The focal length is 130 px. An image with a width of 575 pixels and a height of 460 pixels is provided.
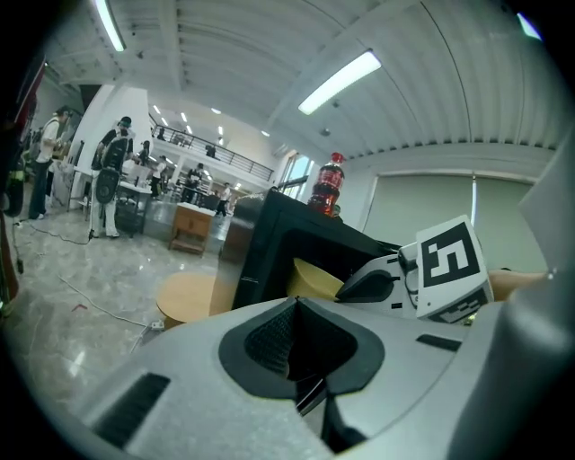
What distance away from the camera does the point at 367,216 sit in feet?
7.751

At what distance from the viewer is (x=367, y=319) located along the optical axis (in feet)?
0.219

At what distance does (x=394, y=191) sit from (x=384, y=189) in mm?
221

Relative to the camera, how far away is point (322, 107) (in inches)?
64.21

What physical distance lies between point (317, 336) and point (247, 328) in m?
0.047

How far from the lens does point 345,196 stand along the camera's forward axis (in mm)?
2743

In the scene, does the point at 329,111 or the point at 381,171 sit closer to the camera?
the point at 329,111

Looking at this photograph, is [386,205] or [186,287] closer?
[186,287]

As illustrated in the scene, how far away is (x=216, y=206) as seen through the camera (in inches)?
119.82

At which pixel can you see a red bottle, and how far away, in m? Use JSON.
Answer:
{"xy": [326, 182], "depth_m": 0.264}

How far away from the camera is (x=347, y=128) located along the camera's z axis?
191.1cm

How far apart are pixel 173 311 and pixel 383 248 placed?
87.0 cm

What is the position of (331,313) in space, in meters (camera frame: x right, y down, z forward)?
(0.026, 0.054, 0.077)

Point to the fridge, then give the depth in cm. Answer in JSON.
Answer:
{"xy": [269, 243], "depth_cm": 16.4}

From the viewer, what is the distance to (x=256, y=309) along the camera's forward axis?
87 mm

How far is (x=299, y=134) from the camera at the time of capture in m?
2.510

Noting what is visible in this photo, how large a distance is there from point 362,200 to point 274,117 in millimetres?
2215

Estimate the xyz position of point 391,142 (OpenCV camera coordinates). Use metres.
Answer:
(1.704, -1.475, 1.754)

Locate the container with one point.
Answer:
[314, 278]

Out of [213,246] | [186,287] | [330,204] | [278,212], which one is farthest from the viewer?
[213,246]
